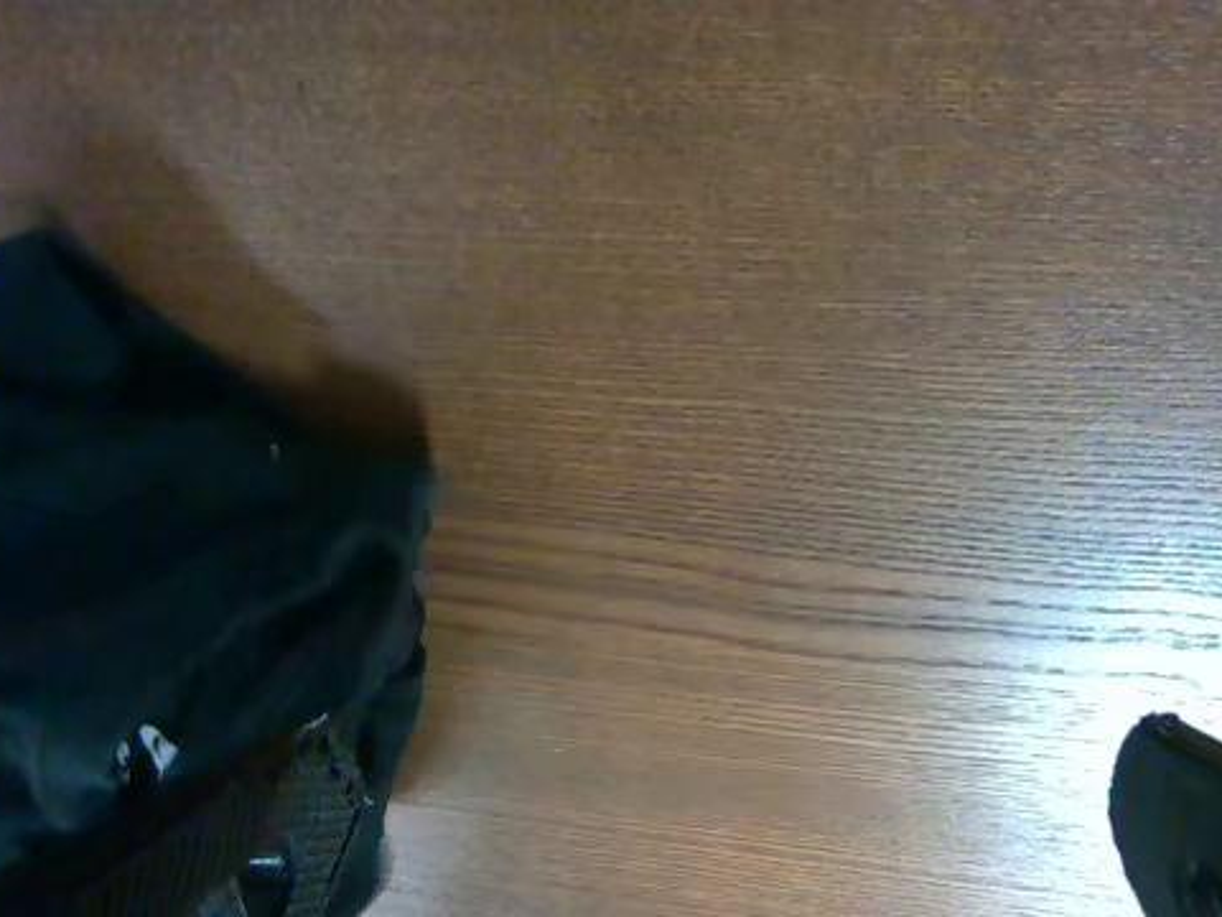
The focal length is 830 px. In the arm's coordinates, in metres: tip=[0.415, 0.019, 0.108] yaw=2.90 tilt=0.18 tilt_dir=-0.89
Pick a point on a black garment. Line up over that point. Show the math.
Black garment: pixel (169, 546)
Going straight down, the gripper lands at: (799, 450)
Offset right in the picture ≈ -0.141 m
Offset up in the picture ≈ -0.017 m
Picture right, in the arm's axes = (cos(yaw), sin(yaw)) = (cos(2.90), sin(2.90)) = (-0.971, 0.239)
Picture up, in the arm's axes = (-sin(yaw), cos(yaw)) = (-0.239, -0.971)
Move = offset right × picture right + offset up × picture up = -0.141 × (-0.971, 0.239) + (-0.017) × (-0.239, -0.971) = (0.141, -0.017) m
New position = tip + move = (0.415, 0.019) + (0.141, -0.017) = (0.556, 0.002) m
Distance to move = √(0.141² + (-0.017)²) = 0.142 m
Lined up before the move (within 0.02 m)? 0.142 ≥ 0.02, so no
